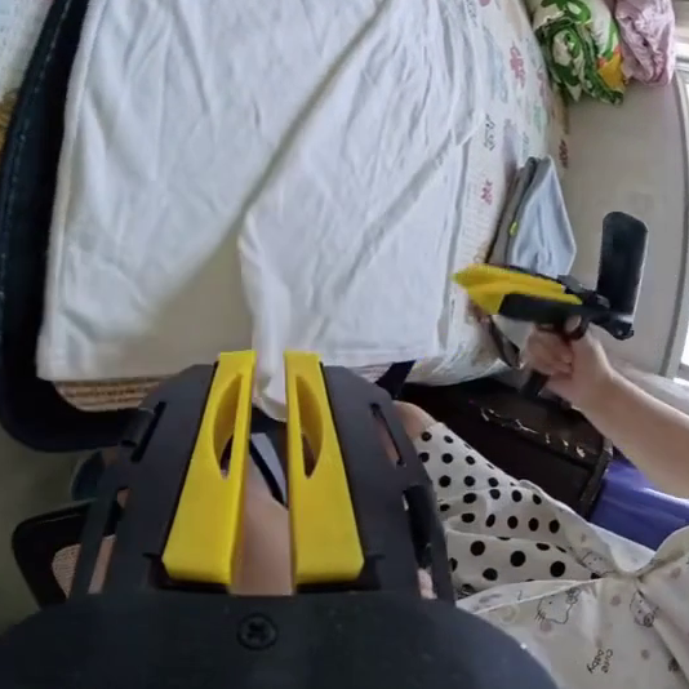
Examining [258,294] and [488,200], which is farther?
[488,200]

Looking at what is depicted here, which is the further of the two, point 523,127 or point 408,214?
point 523,127

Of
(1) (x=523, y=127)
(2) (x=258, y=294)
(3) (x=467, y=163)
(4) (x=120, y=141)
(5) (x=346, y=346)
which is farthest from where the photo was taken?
(1) (x=523, y=127)

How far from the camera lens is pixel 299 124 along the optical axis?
0.310 metres

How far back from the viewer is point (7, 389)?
183 mm

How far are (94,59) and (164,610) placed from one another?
30.3 centimetres

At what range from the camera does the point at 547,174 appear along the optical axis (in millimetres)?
828

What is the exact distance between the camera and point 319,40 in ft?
0.961

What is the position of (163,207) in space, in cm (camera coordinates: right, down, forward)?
(-13.2, -10.5, 23.8)

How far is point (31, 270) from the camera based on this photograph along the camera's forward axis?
7.11 inches

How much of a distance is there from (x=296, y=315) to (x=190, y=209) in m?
0.159

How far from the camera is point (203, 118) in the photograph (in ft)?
0.790

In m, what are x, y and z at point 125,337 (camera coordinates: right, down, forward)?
(-0.166, -0.006, 0.245)

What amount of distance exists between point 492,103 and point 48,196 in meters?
0.870

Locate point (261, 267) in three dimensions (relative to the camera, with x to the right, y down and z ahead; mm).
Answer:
(-75, -71, 325)

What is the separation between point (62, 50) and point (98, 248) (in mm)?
153

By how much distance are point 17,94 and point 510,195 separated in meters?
0.961

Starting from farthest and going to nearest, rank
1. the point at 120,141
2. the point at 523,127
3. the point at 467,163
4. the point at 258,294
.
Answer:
the point at 523,127 > the point at 467,163 > the point at 258,294 > the point at 120,141

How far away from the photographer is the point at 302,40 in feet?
0.919

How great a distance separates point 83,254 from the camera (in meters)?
0.202

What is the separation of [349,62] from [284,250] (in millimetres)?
223

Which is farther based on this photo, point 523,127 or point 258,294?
point 523,127

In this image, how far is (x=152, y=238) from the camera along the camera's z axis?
0.785ft
